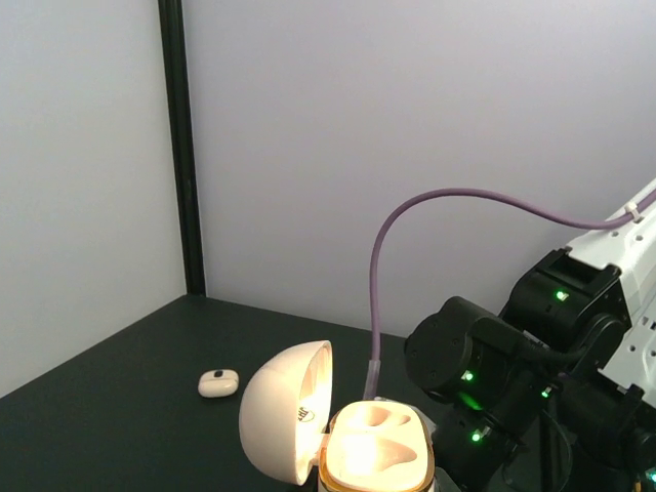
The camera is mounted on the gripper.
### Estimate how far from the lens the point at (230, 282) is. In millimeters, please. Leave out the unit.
997

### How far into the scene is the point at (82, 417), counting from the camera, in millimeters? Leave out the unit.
622

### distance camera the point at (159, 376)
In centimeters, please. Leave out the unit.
70

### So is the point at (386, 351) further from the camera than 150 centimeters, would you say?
Nope.

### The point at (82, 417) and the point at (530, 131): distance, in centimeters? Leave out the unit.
76

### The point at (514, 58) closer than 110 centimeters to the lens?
Yep.

